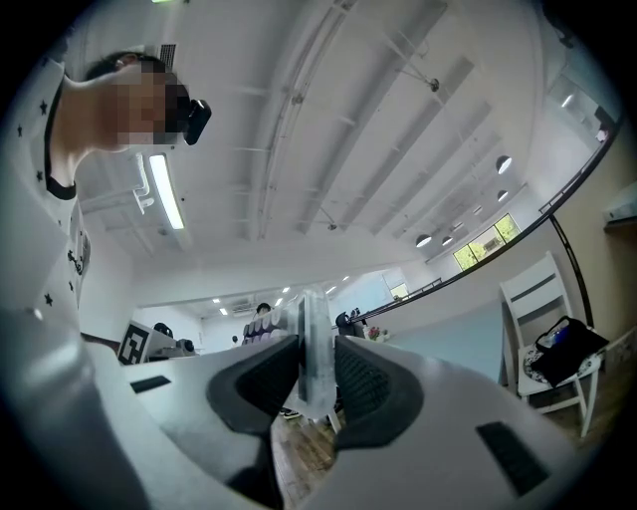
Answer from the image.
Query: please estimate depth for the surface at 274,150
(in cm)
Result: 174.0 cm
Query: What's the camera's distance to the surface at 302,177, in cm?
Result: 267.0 cm
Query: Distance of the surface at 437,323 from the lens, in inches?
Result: 35.6 in
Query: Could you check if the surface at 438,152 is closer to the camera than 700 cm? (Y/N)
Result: Y
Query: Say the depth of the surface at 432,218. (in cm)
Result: 527.9 cm
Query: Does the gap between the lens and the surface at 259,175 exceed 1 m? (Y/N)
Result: Y
